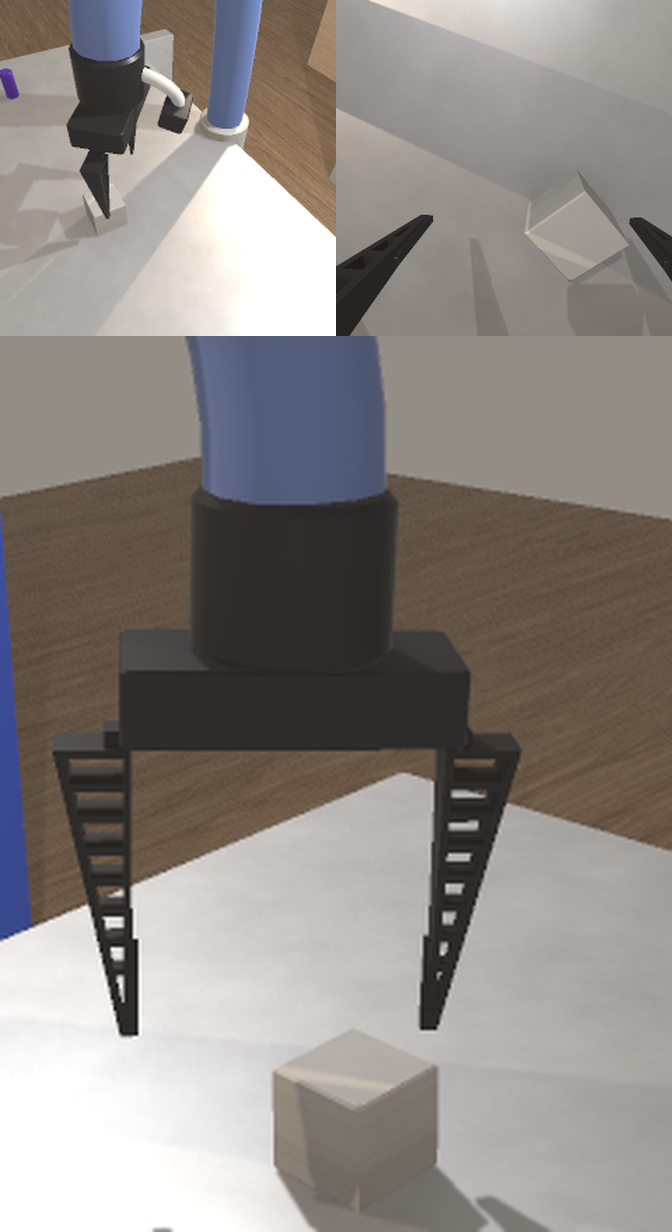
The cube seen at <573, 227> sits 14.9 centimetres from the camera.
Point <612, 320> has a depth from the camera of 21.9 centimetres.
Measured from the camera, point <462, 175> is 19.9 centimetres away.
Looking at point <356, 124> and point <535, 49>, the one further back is point <356, 124>.
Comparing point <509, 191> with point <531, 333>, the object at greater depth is point <531, 333>.
